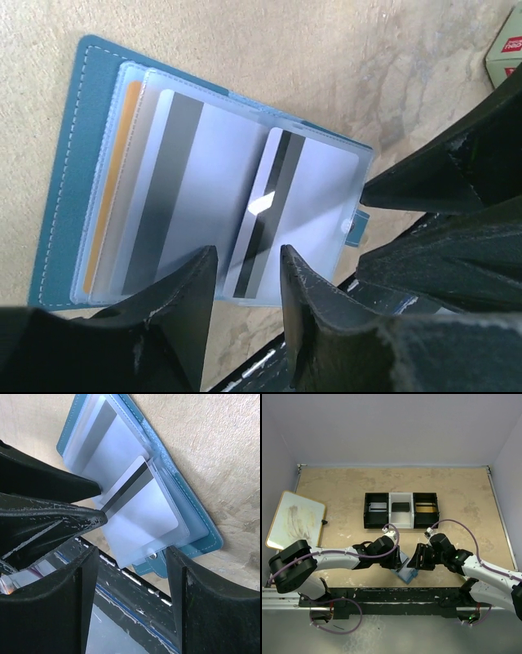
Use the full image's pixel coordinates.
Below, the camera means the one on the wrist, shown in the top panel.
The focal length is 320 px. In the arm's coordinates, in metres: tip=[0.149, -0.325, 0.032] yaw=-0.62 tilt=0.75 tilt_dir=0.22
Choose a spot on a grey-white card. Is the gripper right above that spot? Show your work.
Grey-white card: pixel (183, 188)
Going straight down, the gripper lands at: (242, 248)
Error right in the picture ≈ -0.025 m
Error up in the picture ≈ 0.032 m
Picture right, in the arm's axes = (cos(yaw), sin(yaw)) = (cos(-0.62), sin(-0.62)) = (0.814, -0.581)
Picture up, in the arm's axes = (-sin(yaw), cos(yaw)) = (0.581, 0.814)
Move = error right * picture right + error up * picture up = -0.025 * (0.814, -0.581) + 0.032 * (0.581, 0.814) = (-0.002, 0.041) m
Goal = tip + move = (0.149, -0.325) + (-0.002, 0.041) = (0.147, -0.284) m
Distance to move = sqrt((-0.002)^2 + 0.041^2) = 0.041 m
Lined up (within 0.02 m)? 0.041 >= 0.02, so no
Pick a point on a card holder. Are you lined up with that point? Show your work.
Card holder: pixel (63, 170)
Going straight down, the gripper lands at: (242, 248)
Error right in the picture ≈ -0.067 m
Error up in the picture ≈ 0.043 m
Picture right, in the arm's axes = (cos(yaw), sin(yaw)) = (cos(-0.62), sin(-0.62)) = (0.814, -0.581)
Picture up, in the arm's axes = (-sin(yaw), cos(yaw)) = (0.581, 0.814)
Move = error right * picture right + error up * picture up = -0.067 * (0.814, -0.581) + 0.043 * (0.581, 0.814) = (-0.030, 0.074) m
Goal = tip + move = (0.149, -0.325) + (-0.030, 0.074) = (0.119, -0.251) m
Distance to move = sqrt((-0.030)^2 + 0.074^2) = 0.080 m
Lined up (within 0.02 m)? 0.080 >= 0.02, so no
